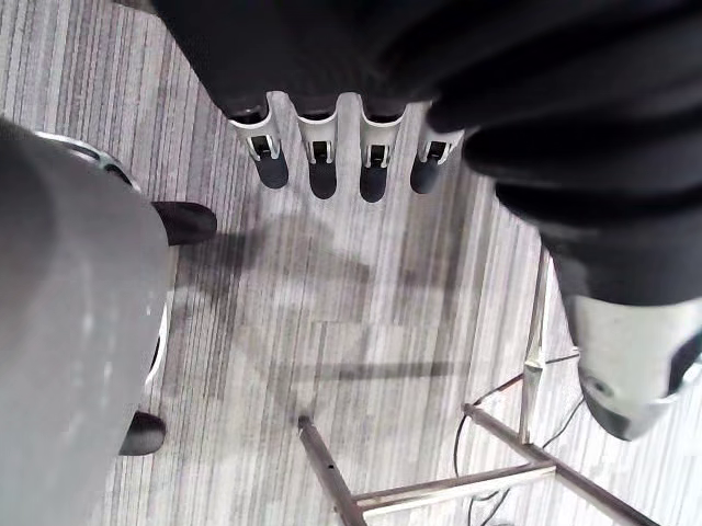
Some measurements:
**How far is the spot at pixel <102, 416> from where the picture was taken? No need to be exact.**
Somewhere near 14 centimeters.

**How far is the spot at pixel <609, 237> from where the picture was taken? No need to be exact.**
Somewhere near 7 centimeters.

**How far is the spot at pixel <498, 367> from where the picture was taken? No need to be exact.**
Somewhere near 80 centimeters.

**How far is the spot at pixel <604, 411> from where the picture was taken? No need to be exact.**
Somewhere near 12 centimeters.

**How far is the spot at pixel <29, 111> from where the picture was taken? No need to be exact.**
Somewhere near 45 centimeters.

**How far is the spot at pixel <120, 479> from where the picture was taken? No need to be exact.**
Somewhere near 53 centimeters.

